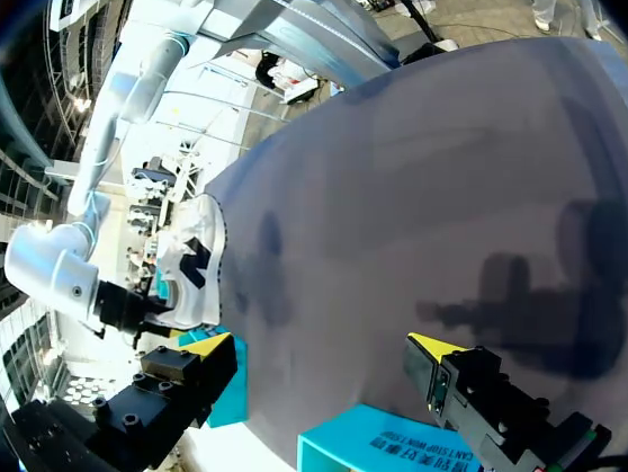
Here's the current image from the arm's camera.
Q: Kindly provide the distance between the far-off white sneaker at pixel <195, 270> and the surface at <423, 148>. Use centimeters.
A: Around 45.5 cm.
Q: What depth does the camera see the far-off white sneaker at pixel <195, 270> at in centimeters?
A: Around 40.8 cm.
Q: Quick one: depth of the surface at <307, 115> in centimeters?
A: Around 58.3 cm.
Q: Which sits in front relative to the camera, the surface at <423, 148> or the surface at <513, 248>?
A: The surface at <513, 248>.
